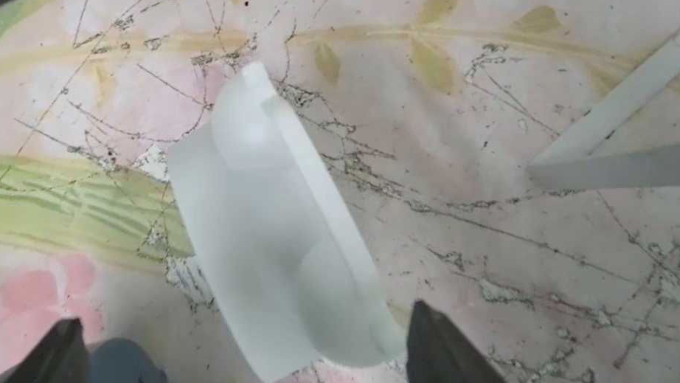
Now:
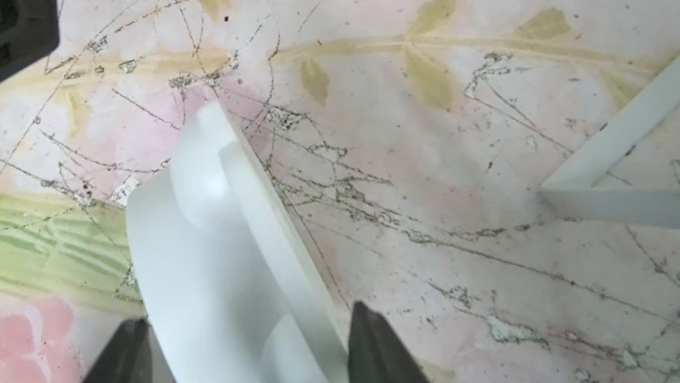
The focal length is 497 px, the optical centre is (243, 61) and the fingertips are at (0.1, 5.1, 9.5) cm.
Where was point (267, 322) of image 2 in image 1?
[301, 249]
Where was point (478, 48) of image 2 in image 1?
[477, 39]
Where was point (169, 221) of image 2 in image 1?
[208, 168]
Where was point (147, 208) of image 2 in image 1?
[185, 157]
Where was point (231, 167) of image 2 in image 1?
[275, 115]
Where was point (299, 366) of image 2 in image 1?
[334, 283]
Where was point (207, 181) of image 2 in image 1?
[249, 130]
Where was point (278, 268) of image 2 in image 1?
[321, 198]
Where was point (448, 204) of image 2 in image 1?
[447, 177]
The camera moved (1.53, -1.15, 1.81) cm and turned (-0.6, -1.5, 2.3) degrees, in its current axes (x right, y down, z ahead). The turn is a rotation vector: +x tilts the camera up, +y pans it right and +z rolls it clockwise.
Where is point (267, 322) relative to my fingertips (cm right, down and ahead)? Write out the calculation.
Match in image 1: (301, 249)
Lens distortion: small
Corrected for the turn = (301, 249) rotated by (0.6, 1.5, -2.3) degrees = (321, 241)
Disparity in y = 241 - 322 = -81 px
Pixels from centre = 241 - 61 = 180 px
Depth = (focal length * move down - pixels from centre * move ahead) / disparity = (497 * (-1.15) - 180 * 1.81) / (-81) = (-571.55 - 325.8) / (-81) = -897.35 / (-81) = 11.1 cm
Right of the camera: about 0.5 cm
Down from the camera: about 5.5 cm
From the fingertips = (right, down, depth) - fingertips = (0.5, 5.5, 11.1) - (0.1, 5.1, 9.5) = (0.4, 0.4, 1.6) cm
Between the fingers? maybe
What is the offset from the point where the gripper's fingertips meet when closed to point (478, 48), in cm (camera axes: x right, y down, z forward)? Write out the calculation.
Match in image 1: (477, 39)
Lens distortion: small
Corrected for the turn = (477, 39) rotated by (0.6, 1.5, -2.3) degrees = (492, 24)
Disparity in y = 24 - 48 = -24 px
Pixels from centre = 24 - 61 = -37 px
Depth = (focal length * move down - pixels from centre * move ahead) / disparity = (497 * (-1.15) - (-37) * 1.81) / (-24) = (-571.55 - (-66.97)) / (-24) = -504.58 / (-24) = 21.0 cm
Right of the camera = (x - centre x) * depth / focal length = (478 - 243) * 21.0 / 497 = 9.9 cm
Down from the camera = (y - centre y) * depth / focal length = (48 - 61) * 21.0 / 497 = -0.5 cm
From the fingertips = (right, down, depth) - fingertips = (9.9, -0.5, 21.0) - (0.1, 5.1, 9.5) = (9.8, -5.6, 11.5) cm
Between the fingers? no
